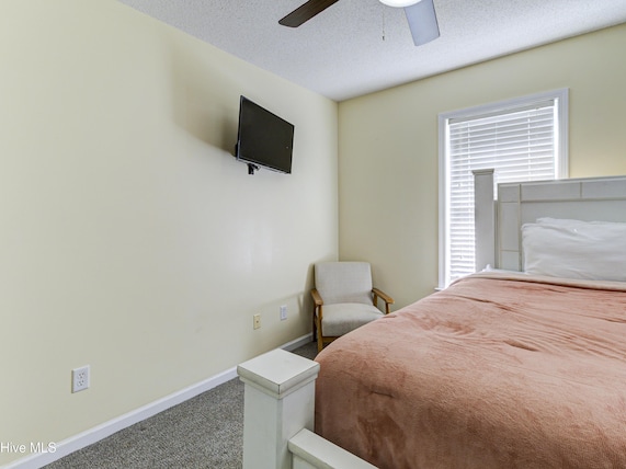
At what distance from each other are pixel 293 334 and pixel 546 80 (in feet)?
9.58

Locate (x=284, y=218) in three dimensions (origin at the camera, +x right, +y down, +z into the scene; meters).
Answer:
(-0.26, -0.14, 3.01)

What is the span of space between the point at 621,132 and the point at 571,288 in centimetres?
132

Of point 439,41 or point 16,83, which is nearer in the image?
point 16,83

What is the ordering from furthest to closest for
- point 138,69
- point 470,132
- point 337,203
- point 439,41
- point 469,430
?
point 337,203
point 470,132
point 439,41
point 138,69
point 469,430

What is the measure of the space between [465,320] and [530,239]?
1.39m

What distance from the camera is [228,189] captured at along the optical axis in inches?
99.2

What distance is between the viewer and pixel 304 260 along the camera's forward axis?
3.25 meters

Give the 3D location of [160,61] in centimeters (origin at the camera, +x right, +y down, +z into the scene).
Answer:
(-98, -111, 210)

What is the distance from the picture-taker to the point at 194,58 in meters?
2.29

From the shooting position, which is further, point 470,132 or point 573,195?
point 470,132

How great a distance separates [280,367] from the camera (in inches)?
34.0

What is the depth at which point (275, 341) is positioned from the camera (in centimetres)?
295

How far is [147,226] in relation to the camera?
2051mm

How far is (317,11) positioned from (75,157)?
144 centimetres

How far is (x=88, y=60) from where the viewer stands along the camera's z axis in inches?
69.8

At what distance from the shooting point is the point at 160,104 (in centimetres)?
211

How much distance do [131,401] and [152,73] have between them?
2020mm

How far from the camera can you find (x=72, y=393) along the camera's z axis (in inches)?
68.2

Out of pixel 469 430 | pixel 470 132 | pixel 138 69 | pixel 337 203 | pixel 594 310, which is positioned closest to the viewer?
pixel 469 430

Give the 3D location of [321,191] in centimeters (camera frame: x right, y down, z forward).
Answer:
(9, -45, 345)

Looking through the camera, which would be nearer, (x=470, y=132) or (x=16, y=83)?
(x=16, y=83)

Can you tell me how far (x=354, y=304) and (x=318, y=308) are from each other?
17.3 inches
